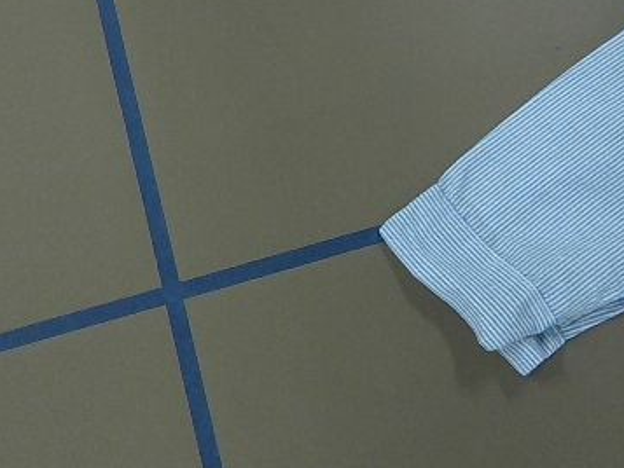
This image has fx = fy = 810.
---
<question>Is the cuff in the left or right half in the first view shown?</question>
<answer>right</answer>
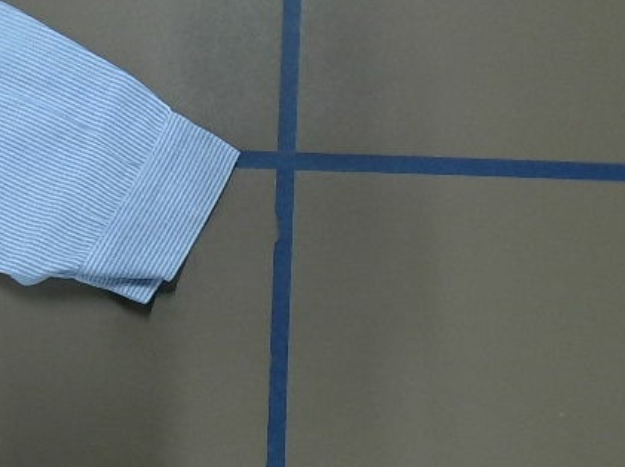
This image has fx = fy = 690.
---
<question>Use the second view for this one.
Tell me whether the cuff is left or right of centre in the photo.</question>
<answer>left</answer>
